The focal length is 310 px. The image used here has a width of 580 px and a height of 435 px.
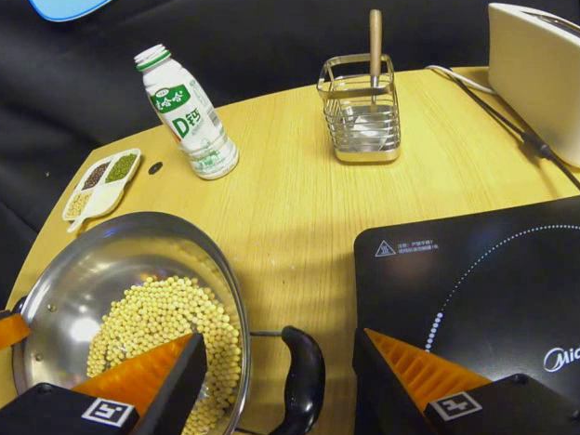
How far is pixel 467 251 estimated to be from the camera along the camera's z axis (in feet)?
0.561

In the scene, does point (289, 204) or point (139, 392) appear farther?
point (289, 204)

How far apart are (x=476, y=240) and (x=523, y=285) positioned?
50 mm

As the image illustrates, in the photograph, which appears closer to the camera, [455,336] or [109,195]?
[455,336]

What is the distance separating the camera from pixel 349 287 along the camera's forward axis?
23.5 centimetres

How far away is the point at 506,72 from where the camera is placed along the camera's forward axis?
268 millimetres

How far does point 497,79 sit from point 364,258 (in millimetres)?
361

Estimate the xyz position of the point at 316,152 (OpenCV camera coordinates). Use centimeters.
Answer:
(3.3, -9.0, 35.9)

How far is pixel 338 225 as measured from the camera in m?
0.279

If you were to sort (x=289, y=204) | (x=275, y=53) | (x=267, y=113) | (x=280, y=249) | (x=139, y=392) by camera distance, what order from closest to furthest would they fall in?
(x=139, y=392)
(x=280, y=249)
(x=289, y=204)
(x=267, y=113)
(x=275, y=53)

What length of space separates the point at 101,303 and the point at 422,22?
75.0cm

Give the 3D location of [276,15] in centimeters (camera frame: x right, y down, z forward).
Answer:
(-2.0, -43.8, 44.8)

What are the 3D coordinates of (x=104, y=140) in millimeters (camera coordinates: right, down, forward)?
(-477, -223, 639)

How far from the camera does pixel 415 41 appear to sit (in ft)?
1.571

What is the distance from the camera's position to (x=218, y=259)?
0.196 m

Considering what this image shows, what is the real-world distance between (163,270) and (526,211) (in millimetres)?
316

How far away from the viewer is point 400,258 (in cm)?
18.5

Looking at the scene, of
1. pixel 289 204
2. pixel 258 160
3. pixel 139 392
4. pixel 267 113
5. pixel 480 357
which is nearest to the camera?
pixel 139 392

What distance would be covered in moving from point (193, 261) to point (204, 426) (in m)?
0.156

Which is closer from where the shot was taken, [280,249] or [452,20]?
[280,249]

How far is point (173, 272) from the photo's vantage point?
0.259 metres

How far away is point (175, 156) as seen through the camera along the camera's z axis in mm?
452

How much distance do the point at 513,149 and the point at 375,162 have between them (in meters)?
0.173
